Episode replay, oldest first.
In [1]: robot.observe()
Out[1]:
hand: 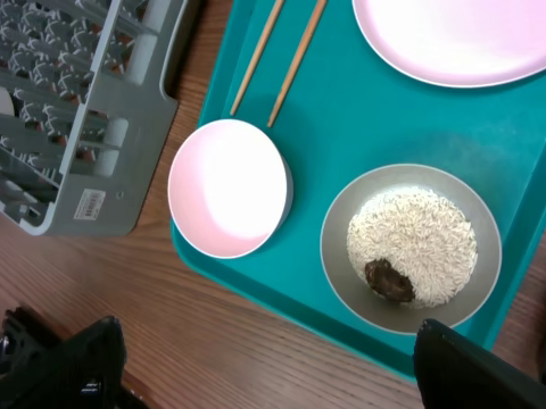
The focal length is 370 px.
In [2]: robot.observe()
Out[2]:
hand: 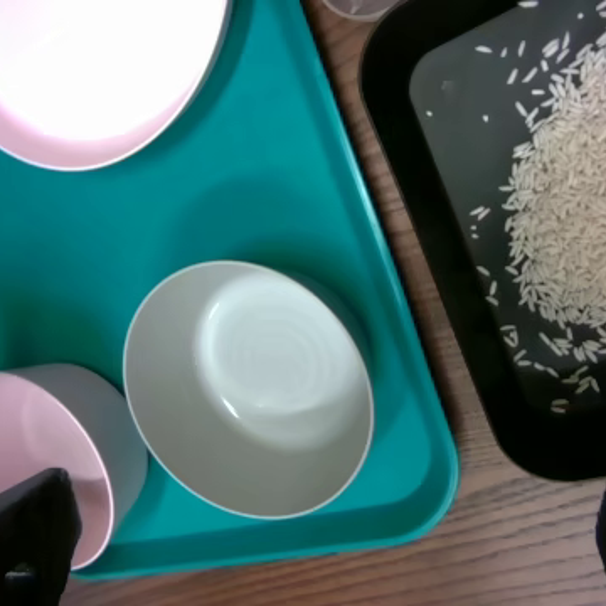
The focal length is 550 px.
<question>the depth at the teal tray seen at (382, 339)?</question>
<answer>260 mm, roughly.</answer>
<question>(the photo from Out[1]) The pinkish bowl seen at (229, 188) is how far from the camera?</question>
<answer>Roughly 358 mm from the viewpoint.</answer>
